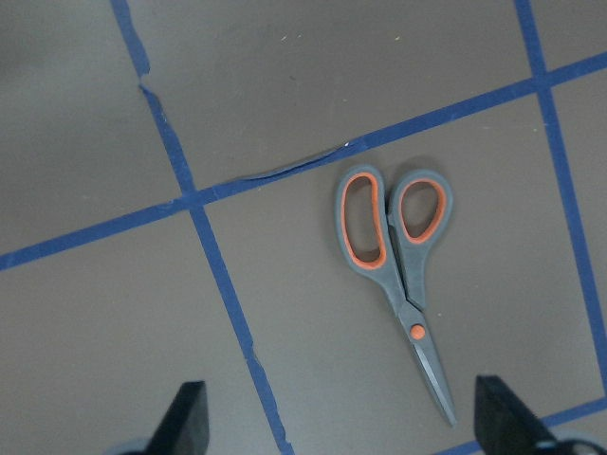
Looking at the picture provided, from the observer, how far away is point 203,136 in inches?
11.13

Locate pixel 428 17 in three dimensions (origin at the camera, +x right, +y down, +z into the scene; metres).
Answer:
(0.077, -0.133, 0.275)

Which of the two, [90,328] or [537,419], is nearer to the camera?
[537,419]

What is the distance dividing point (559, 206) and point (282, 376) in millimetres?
224

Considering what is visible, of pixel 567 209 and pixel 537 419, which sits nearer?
pixel 537 419

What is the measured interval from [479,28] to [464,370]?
231 mm

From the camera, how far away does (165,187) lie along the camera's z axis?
28.7 centimetres

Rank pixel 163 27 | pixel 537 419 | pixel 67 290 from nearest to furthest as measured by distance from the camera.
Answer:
pixel 537 419, pixel 163 27, pixel 67 290

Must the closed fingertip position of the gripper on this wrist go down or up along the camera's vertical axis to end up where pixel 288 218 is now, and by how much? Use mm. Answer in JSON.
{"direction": "up", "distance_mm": 65}

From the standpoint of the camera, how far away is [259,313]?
30.3 cm

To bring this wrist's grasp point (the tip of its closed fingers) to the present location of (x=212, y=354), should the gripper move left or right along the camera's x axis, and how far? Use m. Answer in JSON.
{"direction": "left", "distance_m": 0.076}

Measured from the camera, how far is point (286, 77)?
279 millimetres

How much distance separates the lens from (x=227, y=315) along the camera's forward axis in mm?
303

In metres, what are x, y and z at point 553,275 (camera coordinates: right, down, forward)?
(0.173, 0.032, 0.305)

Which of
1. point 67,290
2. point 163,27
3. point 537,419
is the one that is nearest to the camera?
point 537,419

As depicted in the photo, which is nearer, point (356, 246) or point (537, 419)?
point (537, 419)

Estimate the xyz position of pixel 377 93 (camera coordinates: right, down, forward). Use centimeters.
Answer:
(4.6, -8.7, 28.2)

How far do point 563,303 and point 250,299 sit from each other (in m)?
0.22

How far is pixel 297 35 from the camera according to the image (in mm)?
275

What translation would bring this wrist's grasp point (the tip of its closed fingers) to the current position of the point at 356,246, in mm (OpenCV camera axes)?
(23, -46, 138)

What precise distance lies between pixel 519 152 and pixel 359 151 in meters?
0.11

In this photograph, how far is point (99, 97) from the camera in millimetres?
277

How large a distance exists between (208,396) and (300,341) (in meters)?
0.08

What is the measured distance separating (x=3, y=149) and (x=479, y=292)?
12.95 inches

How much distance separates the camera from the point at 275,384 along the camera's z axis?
0.31 m

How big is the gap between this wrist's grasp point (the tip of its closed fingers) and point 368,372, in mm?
162

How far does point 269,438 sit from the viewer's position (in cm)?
31.9
